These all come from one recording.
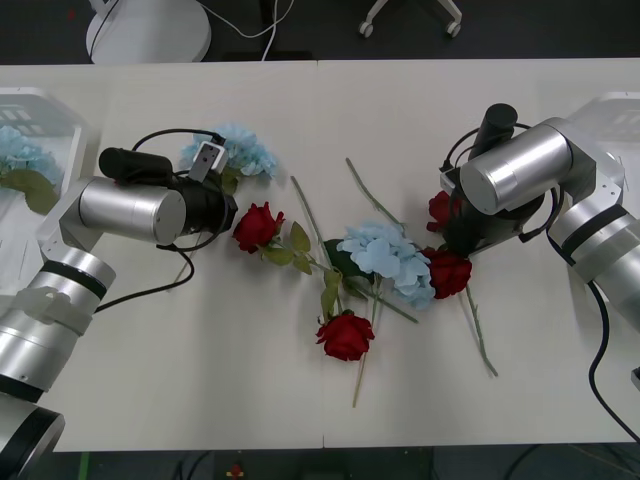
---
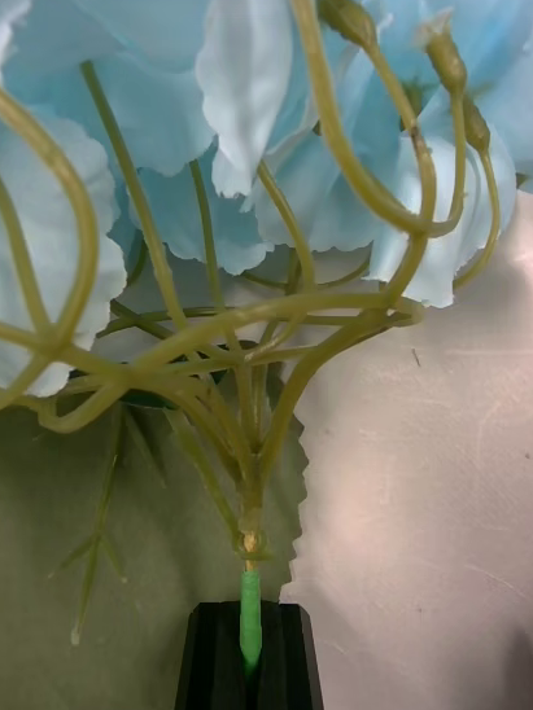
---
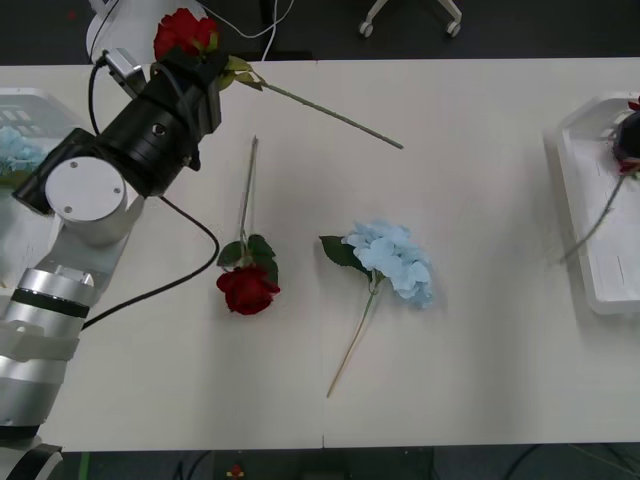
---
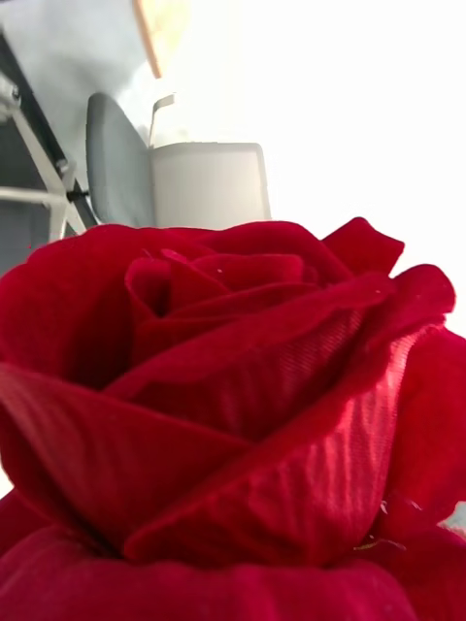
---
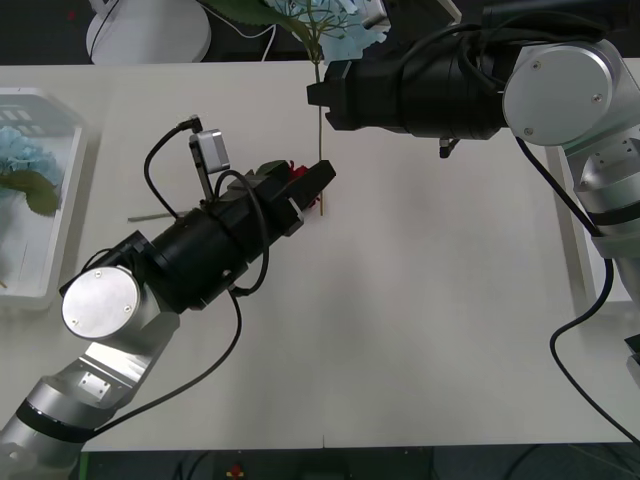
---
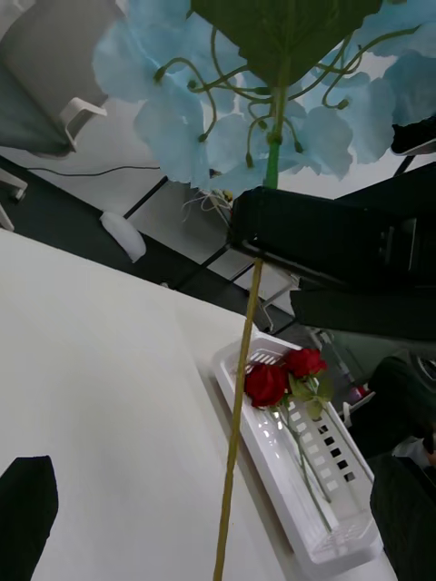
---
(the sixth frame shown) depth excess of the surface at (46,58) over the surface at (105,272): 79 centimetres
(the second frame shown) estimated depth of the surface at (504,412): 12 centimetres
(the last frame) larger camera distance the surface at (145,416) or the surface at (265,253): the surface at (145,416)
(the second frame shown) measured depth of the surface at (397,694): 11 centimetres
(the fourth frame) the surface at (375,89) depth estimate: 147 centimetres
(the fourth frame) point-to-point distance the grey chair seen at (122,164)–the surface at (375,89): 101 centimetres
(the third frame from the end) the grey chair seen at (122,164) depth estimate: 133 centimetres
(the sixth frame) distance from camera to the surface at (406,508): 8 centimetres
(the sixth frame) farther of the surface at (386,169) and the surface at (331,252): the surface at (386,169)
